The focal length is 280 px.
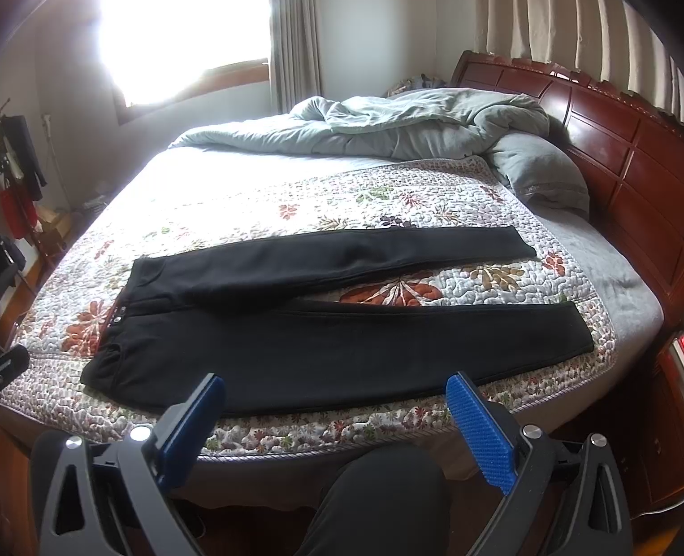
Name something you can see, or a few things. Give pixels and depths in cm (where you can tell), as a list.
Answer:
- pants [336, 345]: 37.7 cm
- red-brown wooden headboard [605, 143]
- rumpled grey duvet [403, 125]: 87.8 cm

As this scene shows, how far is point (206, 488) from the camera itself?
0.894ft

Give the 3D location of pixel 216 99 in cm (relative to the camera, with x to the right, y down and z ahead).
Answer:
(-97.3, -143.9, 167.8)

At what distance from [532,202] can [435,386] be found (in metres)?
0.72

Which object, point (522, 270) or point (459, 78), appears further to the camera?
point (459, 78)

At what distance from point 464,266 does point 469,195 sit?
349 millimetres

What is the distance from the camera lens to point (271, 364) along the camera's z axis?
1.165 feet

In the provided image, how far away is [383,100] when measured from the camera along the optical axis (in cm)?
108.3

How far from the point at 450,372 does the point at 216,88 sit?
7.779ft

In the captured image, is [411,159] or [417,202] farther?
[411,159]

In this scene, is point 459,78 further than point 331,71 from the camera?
No

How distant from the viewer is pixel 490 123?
2.603ft

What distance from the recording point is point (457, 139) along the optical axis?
0.80 m

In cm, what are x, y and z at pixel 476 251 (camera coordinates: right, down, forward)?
(27.7, -5.7, 51.7)

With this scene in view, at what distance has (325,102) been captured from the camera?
3.839 feet

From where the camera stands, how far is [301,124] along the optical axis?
3.900 ft

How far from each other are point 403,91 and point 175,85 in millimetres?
1820

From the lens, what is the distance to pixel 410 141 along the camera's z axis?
88.5 cm
